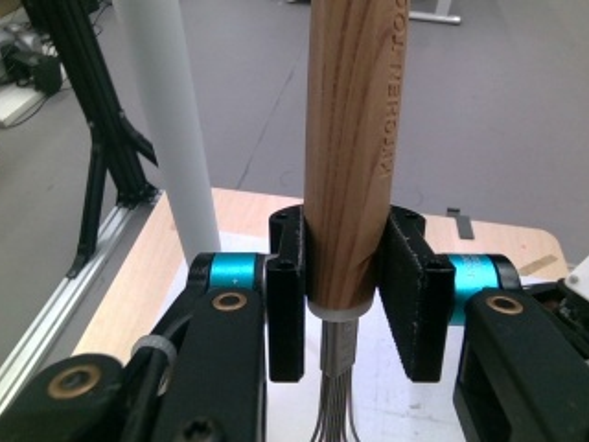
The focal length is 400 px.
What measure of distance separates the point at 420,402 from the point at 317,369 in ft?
0.357

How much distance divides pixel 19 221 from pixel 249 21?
71.25 inches

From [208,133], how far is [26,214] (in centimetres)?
73.6

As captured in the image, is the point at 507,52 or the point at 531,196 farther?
the point at 507,52

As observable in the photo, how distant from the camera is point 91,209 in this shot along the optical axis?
3.989 feet

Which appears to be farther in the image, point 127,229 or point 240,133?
point 240,133

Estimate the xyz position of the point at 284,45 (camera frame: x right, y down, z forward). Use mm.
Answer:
(-58, -1014, 2302)

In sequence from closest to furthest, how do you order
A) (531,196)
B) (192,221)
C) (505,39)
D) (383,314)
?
(192,221), (383,314), (531,196), (505,39)

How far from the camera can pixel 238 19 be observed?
2518 millimetres

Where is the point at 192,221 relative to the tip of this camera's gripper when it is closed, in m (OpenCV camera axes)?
(-0.059, -0.007, 0.068)

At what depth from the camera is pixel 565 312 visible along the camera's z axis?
31.2 cm

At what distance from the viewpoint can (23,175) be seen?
154.0 cm

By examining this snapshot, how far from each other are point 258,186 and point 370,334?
3.611 ft

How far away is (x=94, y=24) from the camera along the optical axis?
2.438 m

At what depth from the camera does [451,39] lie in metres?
2.407

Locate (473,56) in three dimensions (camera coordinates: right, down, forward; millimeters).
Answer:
(1036, -951, 2266)

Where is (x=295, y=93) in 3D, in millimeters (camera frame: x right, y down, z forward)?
(5, -625, 1952)

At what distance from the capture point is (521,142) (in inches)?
67.91

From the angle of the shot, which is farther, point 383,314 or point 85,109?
point 85,109

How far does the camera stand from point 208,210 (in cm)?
18.4

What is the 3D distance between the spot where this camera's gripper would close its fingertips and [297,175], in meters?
1.444

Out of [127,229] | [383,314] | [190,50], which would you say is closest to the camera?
[383,314]

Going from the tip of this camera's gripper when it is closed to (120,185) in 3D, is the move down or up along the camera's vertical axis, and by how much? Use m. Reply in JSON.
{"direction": "up", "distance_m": 0.130}

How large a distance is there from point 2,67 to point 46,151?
0.551 meters

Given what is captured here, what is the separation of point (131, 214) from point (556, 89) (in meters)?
2.146

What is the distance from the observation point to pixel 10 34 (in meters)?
1.854

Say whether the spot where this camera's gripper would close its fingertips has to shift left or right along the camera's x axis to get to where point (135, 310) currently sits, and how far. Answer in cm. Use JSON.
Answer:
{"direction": "left", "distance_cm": 20.4}
